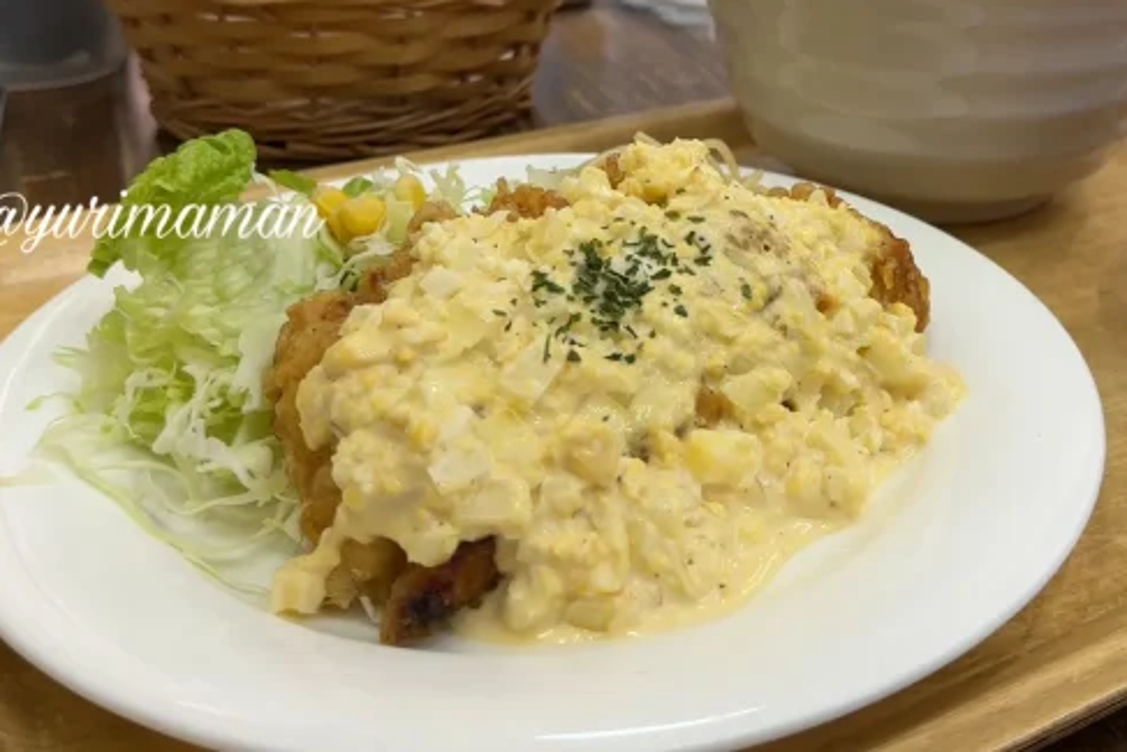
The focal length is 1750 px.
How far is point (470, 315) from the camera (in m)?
0.40
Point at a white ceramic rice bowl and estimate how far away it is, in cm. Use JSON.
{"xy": [938, 65], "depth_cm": 53.7}
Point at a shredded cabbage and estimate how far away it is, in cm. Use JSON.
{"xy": [204, 352], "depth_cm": 45.4}
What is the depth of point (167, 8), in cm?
60.8
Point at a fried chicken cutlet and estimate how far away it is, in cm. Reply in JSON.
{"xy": [468, 561], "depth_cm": 37.8}
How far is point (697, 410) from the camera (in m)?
0.41
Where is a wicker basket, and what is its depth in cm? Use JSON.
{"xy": [348, 31], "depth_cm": 61.2}
